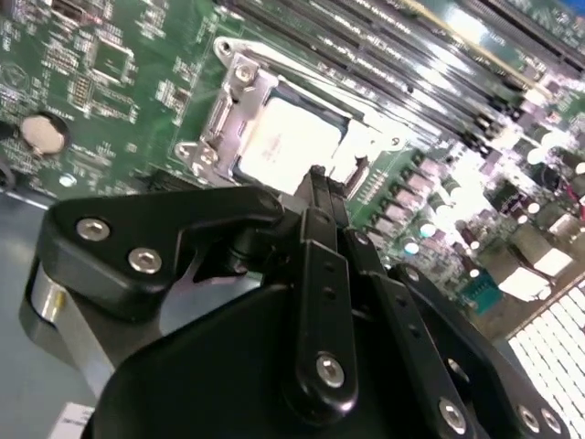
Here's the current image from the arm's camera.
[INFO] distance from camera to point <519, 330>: 0.21 m
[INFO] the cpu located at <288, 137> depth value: 0.18 m
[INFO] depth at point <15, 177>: 0.20 m
